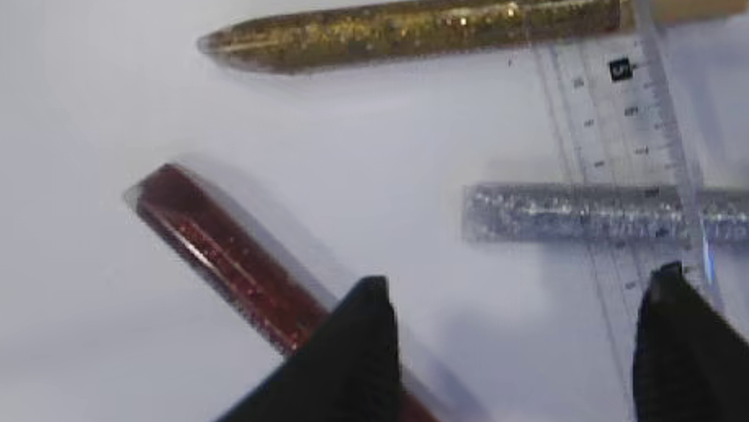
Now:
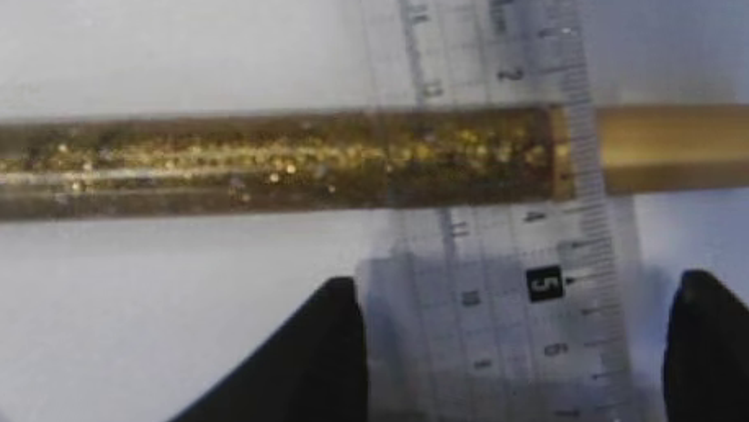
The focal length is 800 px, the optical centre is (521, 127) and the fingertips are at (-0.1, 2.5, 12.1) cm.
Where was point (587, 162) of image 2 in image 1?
[642, 11]
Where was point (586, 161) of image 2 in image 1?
[641, 10]
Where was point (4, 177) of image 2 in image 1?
[332, 39]
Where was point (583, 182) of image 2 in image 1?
[640, 24]
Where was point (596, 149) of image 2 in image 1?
[646, 3]
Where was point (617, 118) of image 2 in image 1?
out of view
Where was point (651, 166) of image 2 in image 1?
[680, 10]
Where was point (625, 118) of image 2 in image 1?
out of view
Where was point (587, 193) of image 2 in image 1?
[644, 30]
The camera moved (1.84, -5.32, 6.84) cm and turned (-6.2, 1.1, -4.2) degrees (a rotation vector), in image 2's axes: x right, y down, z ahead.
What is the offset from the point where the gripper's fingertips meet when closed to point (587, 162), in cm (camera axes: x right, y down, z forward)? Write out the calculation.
In image 1: (642, 11)
Lens distortion: small
Corrected for the turn = (642, 11) rotated by (6.2, -1.1, 4.2) degrees = (640, -70)
Disparity in y = -70 − 162 = -232 px
Pixels from centre = -70 − 127 = -197 px
Depth = (focal length × move down − pixels from centre × move ahead) / disparity = (800 × (-5.32) − (-197) × 6.84) / (-232) = (-4256 − (-1347.48)) / (-232) = -2908.52 / (-232) = 12.5 cm
Right of the camera = (x − centre x) × depth / focal length = (587 − 521) × 12.5 / 800 = 1.0 cm
Down from the camera = (y − centre y) × depth / focal length = (162 − 127) × 12.5 / 800 = 0.5 cm
Offset = (right, down, depth) − fingertips = (1.0, 0.5, 12.5) − (-0.1, 2.5, 12.1) = (1.1, -2.0, 0.4) cm
Between the fingers? maybe
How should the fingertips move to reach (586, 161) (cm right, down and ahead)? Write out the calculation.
In image 1: (641, 10)
Lens distortion: small
Corrected for the turn = (641, 10) rotated by (6.2, -1.1, 4.2) degrees = (639, -71)
Disparity in y = -71 − 161 = -232 px
Pixels from centre = -71 − 127 = -198 px
Depth = (focal length × move down − pixels from centre × move ahead) / disparity = (800 × (-5.32) − (-198) × 6.84) / (-232) = (-4256 − (-1354.32)) / (-232) = -2901.68 / (-232) = 12.5 cm
Right of the camera = (x − centre x) × depth / focal length = (586 − 521) × 12.5 / 800 = 1.0 cm
Down from the camera = (y − centre y) × depth / focal length = (161 − 127) × 12.5 / 800 = 0.5 cm
Offset = (right, down, depth) − fingertips = (1.0, 0.5, 12.5) − (-0.1, 2.5, 12.1) = (1.1, -2.0, 0.4) cm
Between the fingers? maybe
